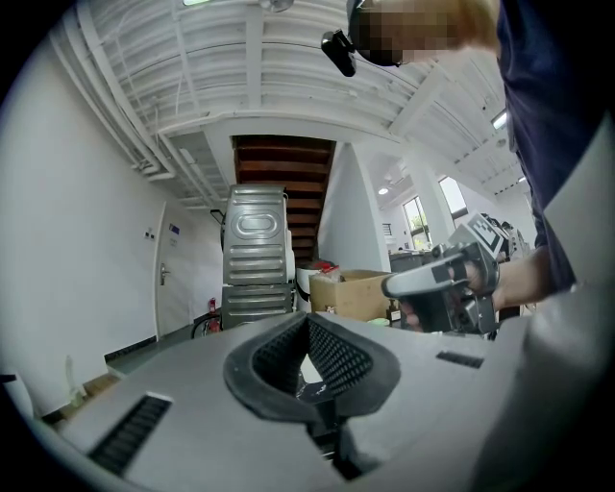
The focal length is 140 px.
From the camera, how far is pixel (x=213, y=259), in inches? Roughly 132.6 in from the viewpoint.
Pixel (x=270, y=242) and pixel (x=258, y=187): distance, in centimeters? I get 49.4 cm.
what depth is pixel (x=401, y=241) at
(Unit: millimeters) Looks like 4141 mm.
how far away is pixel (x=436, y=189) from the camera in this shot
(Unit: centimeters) It's 129.6 cm away.
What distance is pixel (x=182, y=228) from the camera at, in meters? Somewhere near 2.157 m.
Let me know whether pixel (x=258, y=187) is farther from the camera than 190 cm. No
